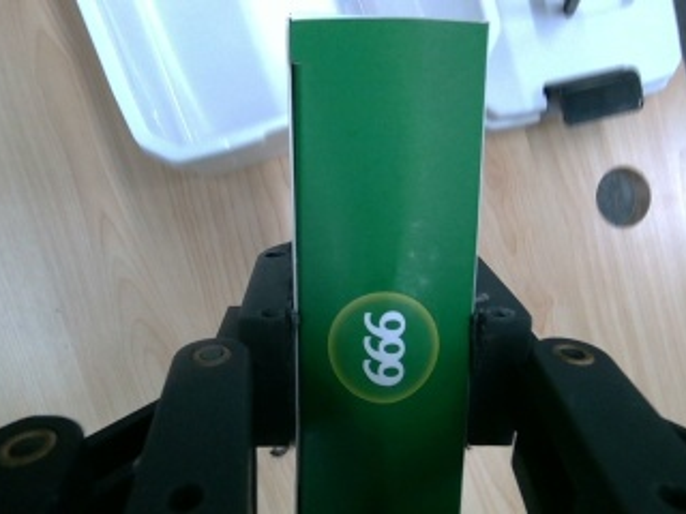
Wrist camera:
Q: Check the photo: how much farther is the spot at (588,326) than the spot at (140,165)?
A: 6.7 cm
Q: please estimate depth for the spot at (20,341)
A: 30.2 cm
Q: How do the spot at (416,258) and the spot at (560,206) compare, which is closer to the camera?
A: the spot at (416,258)
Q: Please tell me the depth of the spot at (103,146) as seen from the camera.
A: 30.8 cm
